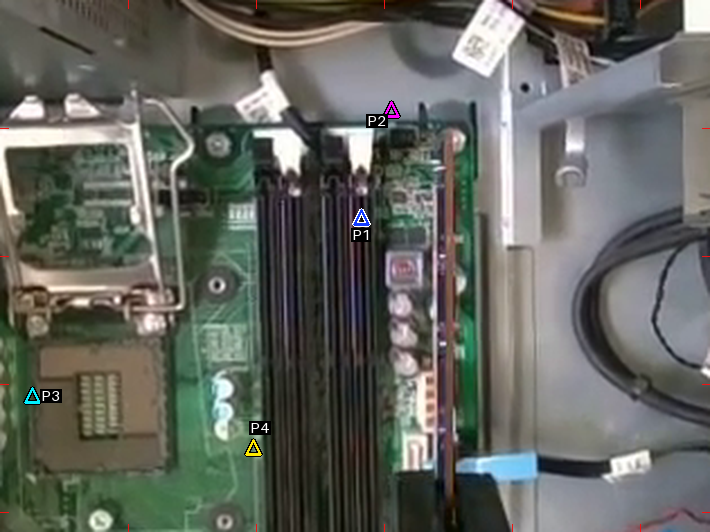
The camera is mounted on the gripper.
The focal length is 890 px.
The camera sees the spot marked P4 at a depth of two hundred eighty-three millimetres.
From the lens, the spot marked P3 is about two hundred seventy-nine millimetres away.
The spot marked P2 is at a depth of two hundred eighty-three millimetres.
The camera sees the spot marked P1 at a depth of two hundred seventy millimetres.
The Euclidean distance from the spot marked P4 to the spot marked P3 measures seventy millimetres.
